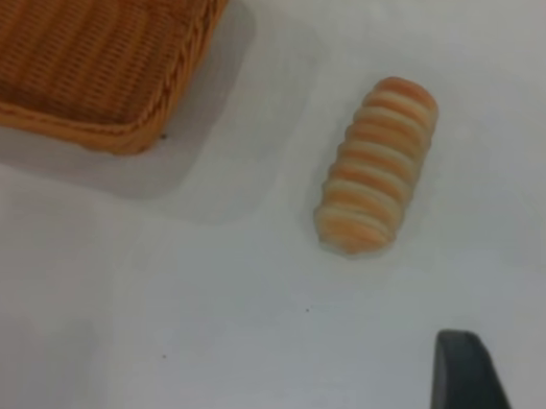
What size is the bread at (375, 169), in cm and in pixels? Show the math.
True size ≈ 14.1 cm
Edges: (344, 252), (409, 81)
Apparent size = √((409 − 344)² + (252 − 81)²) = 183 px
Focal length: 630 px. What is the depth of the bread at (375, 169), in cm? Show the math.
Depth = focal length × true size / apparent size = 630 × 14.1 / 183 = 48.5 cm
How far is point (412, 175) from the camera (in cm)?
46.3
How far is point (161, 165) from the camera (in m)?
0.49
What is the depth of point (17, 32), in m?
0.51
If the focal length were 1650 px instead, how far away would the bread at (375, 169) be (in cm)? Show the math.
Depth = focal length × true size / apparent size = 1650 × 14.1 / 183 = 127.1 cm
